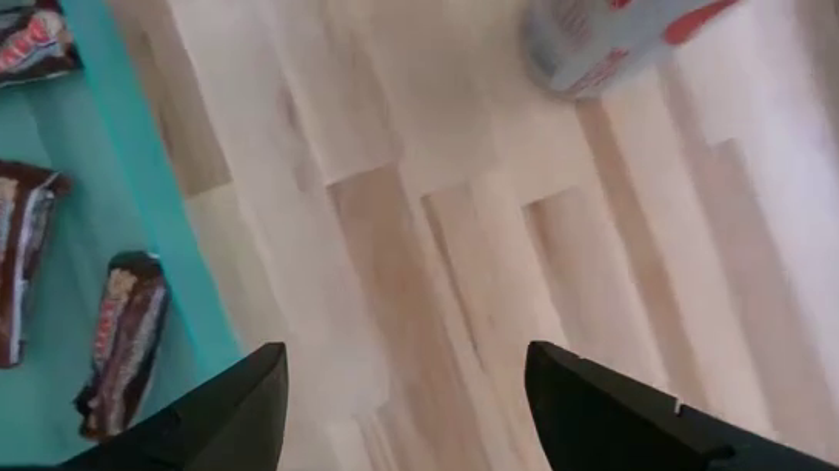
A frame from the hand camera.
Suppose the maroon-brown candy bar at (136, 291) gets flicked horizontally so it crosses the whole picture before leaving. Does it go left or right?
A: left
B: right
B
If a perception system reported the maroon-brown candy bar's side relative to the gripper in the camera view with left and right swapped by a bug, which side would it report, right or left?
A: left
B: right
B
